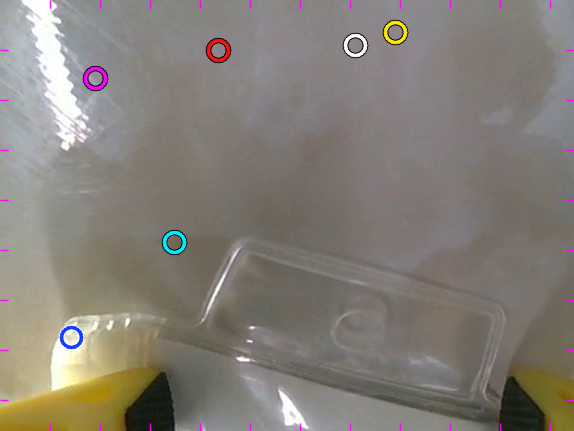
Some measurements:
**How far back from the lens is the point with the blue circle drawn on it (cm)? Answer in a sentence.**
I'd say 9.3cm.

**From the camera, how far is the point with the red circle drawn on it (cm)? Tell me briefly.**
Somewhere near 7.4cm.

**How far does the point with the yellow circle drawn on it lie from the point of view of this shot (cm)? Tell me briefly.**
Depth: 7.1cm.

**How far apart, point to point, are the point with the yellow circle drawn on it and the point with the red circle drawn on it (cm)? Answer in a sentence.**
It comes to 2.4cm.

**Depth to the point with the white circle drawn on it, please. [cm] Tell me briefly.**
7.2cm.

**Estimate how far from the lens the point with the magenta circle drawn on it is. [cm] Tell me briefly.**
Around 7.7cm.

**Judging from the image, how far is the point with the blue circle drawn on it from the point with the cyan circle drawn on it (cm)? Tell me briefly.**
Around 2.5cm.

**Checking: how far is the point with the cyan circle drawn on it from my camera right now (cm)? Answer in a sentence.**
I'd estimate 8.6cm.

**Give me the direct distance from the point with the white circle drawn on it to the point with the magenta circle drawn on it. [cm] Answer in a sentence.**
My estimate is 3.6cm.

